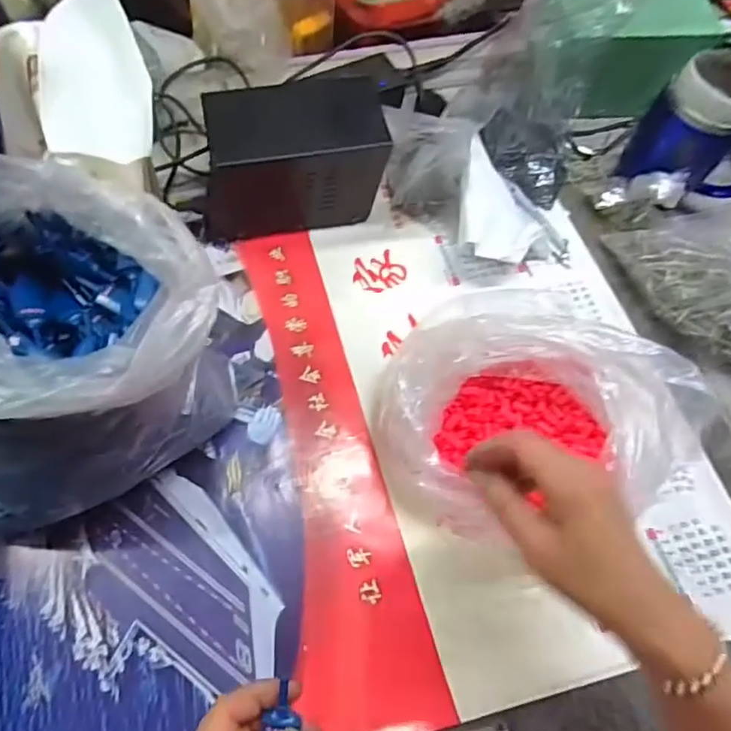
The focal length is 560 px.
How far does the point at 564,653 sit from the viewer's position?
1.476 feet

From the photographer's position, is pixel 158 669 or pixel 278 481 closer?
pixel 158 669

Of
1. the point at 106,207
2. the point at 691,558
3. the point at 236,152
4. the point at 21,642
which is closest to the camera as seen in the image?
the point at 106,207

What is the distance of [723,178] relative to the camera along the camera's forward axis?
26.98 inches

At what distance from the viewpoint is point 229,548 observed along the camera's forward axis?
0.431 meters

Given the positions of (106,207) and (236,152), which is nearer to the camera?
(106,207)

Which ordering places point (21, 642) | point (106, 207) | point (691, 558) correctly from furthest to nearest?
point (691, 558)
point (21, 642)
point (106, 207)

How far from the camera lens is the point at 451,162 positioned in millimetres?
560

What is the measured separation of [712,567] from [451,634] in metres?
0.215

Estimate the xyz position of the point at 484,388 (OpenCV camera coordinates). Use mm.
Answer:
(100, 22, 502)

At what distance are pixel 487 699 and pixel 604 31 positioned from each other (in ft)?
1.954

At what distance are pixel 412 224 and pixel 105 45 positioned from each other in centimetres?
31.8

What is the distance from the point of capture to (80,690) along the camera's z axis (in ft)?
1.218

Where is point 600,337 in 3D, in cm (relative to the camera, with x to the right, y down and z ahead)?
(17.8, -2.0, 45.4)

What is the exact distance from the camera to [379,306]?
0.553 metres

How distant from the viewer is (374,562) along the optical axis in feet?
1.445

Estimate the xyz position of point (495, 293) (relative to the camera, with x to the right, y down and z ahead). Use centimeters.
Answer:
(11.0, -6.1, 50.8)

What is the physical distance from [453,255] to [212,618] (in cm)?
40.7

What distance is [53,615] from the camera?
39.3 cm

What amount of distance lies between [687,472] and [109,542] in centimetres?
48.1

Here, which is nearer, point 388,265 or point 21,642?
point 21,642

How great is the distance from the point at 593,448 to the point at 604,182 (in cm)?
32.5

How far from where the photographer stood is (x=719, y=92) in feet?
1.768
